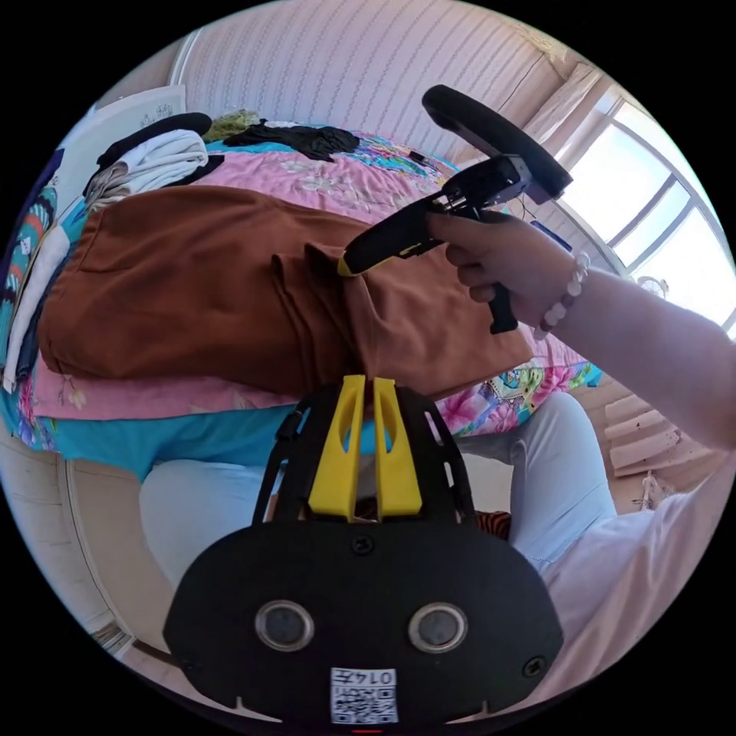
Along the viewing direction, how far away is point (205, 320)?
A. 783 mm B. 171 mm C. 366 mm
B.
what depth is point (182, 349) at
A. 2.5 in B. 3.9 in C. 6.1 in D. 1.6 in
C.
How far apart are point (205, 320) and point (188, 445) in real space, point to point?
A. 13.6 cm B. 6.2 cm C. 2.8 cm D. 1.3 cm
A.
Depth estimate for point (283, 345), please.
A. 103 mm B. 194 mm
B.
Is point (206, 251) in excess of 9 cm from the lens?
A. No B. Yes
B.
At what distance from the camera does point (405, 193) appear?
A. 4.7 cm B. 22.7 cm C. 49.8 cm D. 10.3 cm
C.
